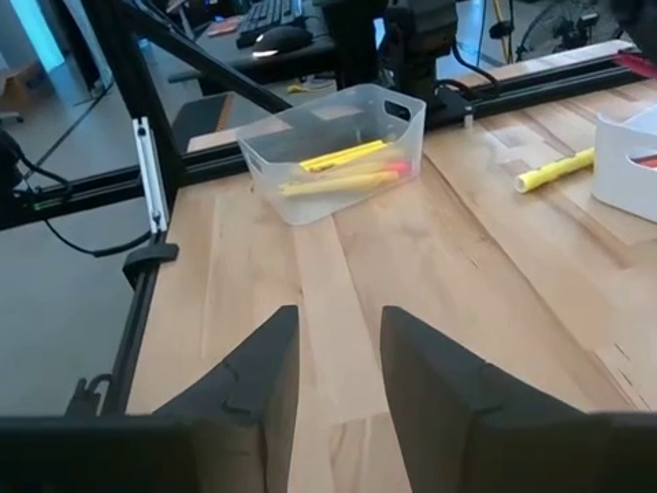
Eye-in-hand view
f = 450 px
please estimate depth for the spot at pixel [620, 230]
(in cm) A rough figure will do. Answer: 40 cm
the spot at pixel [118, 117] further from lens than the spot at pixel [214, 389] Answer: yes
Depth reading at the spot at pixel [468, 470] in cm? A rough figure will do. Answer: 6 cm
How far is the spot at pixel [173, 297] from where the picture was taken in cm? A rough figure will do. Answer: 43 cm
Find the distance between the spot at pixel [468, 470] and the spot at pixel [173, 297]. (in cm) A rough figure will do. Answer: 40 cm
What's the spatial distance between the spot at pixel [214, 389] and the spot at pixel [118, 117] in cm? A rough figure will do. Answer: 429 cm
